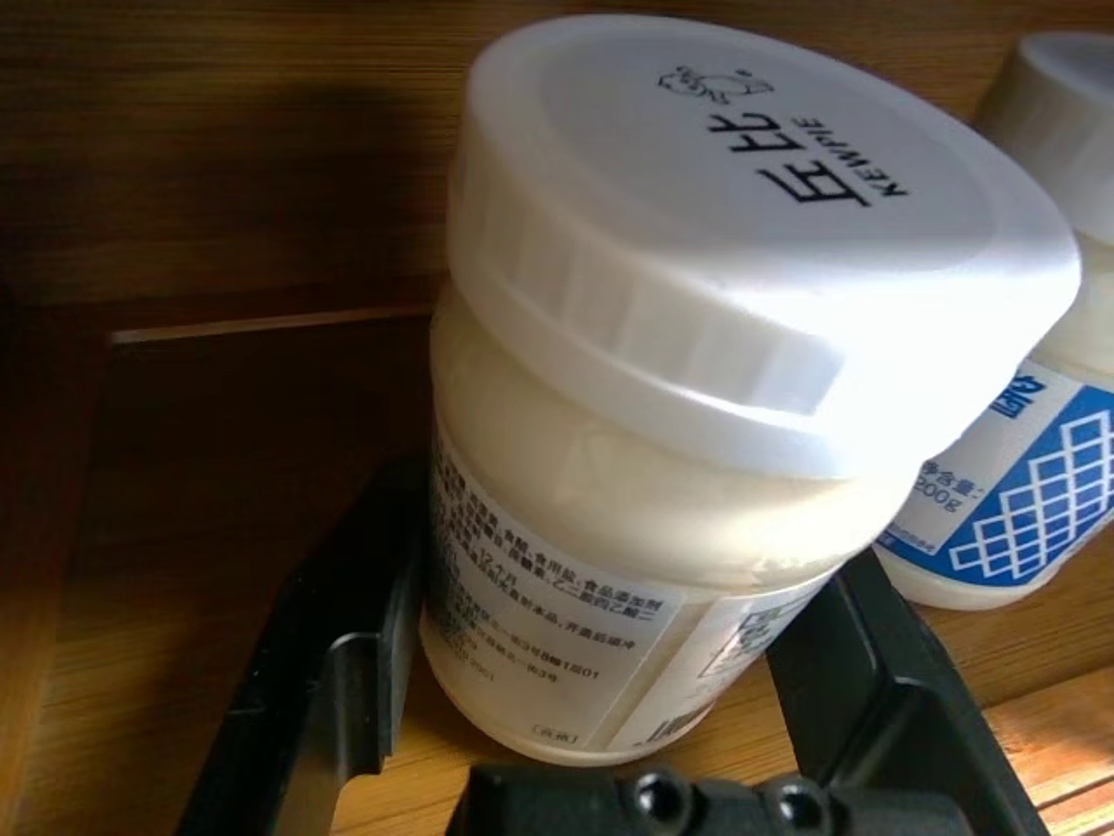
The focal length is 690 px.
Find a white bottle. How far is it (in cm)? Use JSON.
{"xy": [721, 161], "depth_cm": 5.7}
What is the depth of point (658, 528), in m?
0.058
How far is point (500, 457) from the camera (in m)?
0.062
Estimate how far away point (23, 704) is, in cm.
10.1
